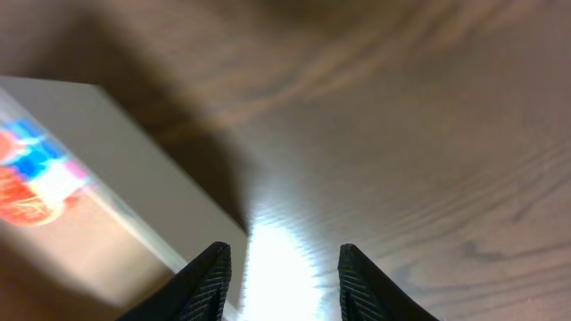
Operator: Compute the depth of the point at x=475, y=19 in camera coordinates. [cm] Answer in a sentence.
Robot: From the lens, the point at x=475, y=19 is about 23.7 centimetres away.
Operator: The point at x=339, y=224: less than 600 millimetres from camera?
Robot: yes
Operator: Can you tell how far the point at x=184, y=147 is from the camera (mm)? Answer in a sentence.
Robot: The point at x=184, y=147 sits 248 millimetres from the camera.
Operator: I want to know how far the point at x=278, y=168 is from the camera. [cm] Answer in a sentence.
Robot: Looking through the camera, the point at x=278, y=168 is about 25.5 centimetres away.
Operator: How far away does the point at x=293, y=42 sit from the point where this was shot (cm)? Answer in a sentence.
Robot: Measured from the camera, the point at x=293, y=42 is 23.5 centimetres away.
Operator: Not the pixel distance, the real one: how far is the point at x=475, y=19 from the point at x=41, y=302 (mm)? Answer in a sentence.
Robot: The real-world distance between the point at x=475, y=19 and the point at x=41, y=302 is approximately 461 millimetres.
